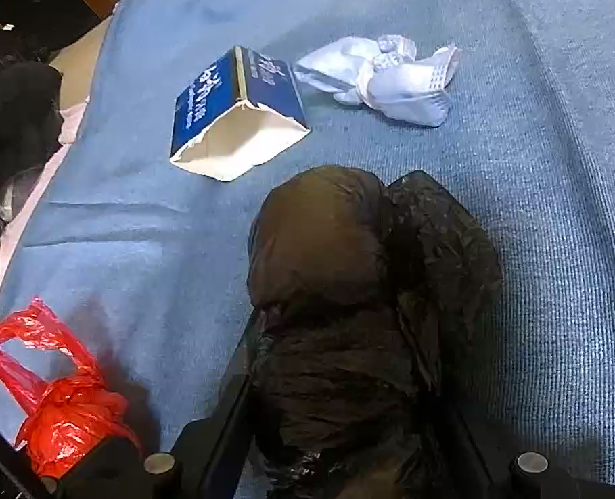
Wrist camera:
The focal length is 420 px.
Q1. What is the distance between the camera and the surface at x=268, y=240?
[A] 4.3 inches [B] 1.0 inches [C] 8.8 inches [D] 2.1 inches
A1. A

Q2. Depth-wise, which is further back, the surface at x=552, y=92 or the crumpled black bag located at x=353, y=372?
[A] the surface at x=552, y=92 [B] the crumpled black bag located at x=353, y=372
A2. A

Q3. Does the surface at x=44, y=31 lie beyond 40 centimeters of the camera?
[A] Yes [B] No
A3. A

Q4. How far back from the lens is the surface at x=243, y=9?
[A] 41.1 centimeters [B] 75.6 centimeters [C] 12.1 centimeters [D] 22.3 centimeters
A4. A

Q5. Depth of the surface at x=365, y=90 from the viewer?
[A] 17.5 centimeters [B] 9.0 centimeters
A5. A

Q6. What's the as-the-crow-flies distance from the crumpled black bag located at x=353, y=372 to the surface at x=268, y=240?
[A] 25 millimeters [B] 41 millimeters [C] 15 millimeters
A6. B

